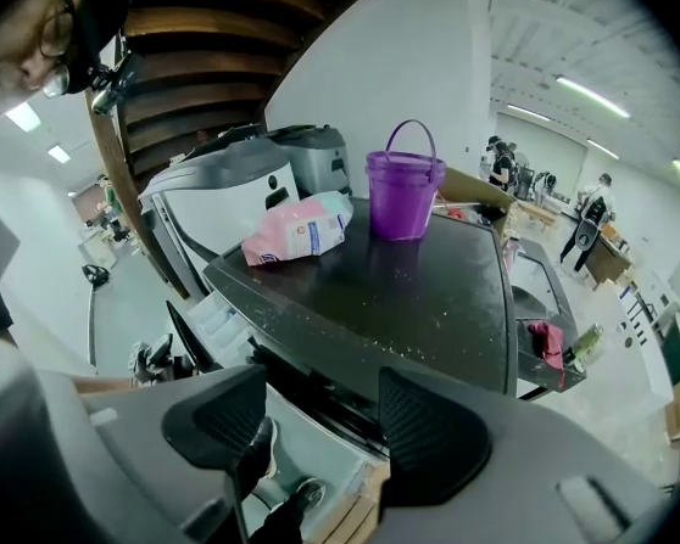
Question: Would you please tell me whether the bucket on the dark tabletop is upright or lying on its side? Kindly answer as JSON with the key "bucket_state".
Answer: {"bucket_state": "upright"}

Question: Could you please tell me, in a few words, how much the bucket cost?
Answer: Sorry, the photo can't show that.

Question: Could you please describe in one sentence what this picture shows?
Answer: A wide-angle view from a gripper shows a dark tabletop holding a purple bucket and a pink and white package, with wooden stairs behind it and people in a bright workspace in the background.

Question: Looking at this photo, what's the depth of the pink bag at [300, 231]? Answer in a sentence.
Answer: Looking through the camera, the pink bag at [300, 231] is about 322mm away.

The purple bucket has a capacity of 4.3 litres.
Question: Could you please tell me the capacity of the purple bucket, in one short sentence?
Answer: The purple bucket has a capacity of 4.3 litres.

